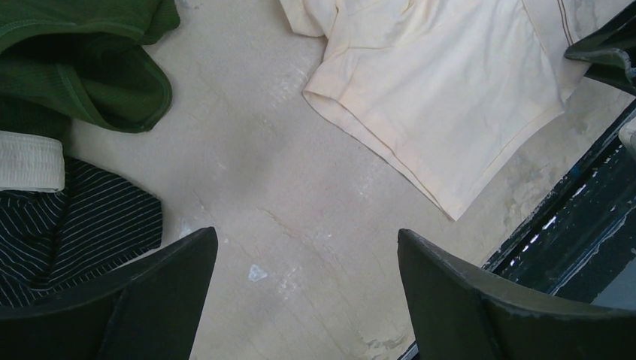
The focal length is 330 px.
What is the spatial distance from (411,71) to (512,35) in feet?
0.339

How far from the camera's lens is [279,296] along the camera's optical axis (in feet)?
1.010

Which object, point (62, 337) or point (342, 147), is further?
point (342, 147)

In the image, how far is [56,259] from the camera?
0.254 meters

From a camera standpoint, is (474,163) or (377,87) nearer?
(377,87)

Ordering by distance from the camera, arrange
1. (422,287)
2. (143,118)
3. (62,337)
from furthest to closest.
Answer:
(143,118), (422,287), (62,337)

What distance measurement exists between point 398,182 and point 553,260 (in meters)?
0.201

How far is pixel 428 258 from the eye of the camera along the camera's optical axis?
4.17 inches

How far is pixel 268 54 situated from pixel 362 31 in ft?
0.273

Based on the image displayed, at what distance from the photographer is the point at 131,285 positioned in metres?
0.083

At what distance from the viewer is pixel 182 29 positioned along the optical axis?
0.256m

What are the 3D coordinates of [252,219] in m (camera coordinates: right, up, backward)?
(-0.058, -0.036, -0.291)

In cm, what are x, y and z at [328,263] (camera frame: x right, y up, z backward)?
(1.0, -8.0, -30.9)

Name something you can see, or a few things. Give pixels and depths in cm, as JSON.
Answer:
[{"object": "olive-green garment", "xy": [81, 58], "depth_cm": 22.2}, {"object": "grey striped garment", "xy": [66, 225], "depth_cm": 25.4}]

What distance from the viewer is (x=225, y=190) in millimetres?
283

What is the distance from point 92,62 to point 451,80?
0.290 meters

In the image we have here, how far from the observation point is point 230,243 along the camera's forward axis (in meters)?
0.292

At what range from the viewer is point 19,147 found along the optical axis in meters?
0.209
